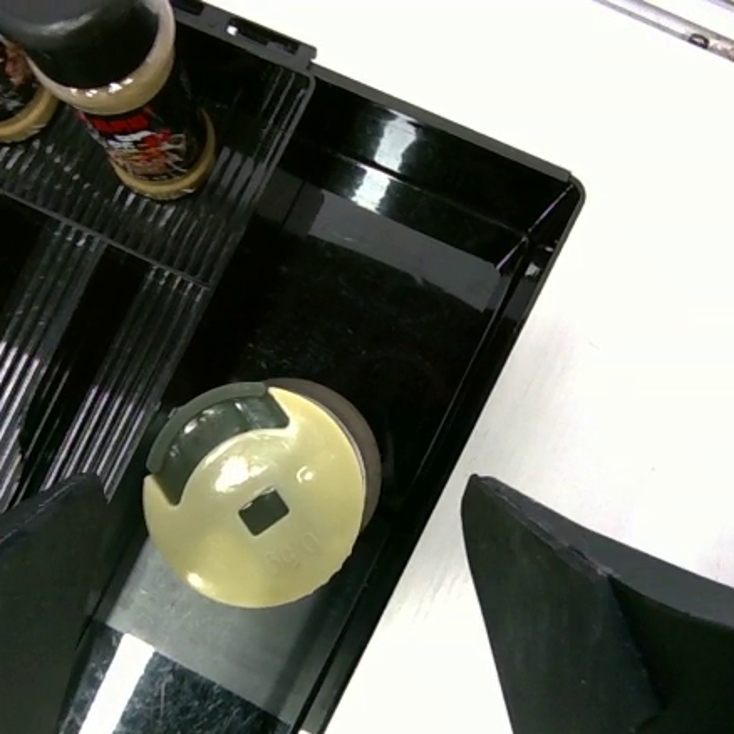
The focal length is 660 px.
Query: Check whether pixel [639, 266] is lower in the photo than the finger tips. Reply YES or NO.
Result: NO.
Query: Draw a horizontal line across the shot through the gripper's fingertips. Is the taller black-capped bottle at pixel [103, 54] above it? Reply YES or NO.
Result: YES.
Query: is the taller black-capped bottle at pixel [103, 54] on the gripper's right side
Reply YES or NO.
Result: NO.
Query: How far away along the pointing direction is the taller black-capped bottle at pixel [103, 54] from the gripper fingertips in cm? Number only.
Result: 8.3
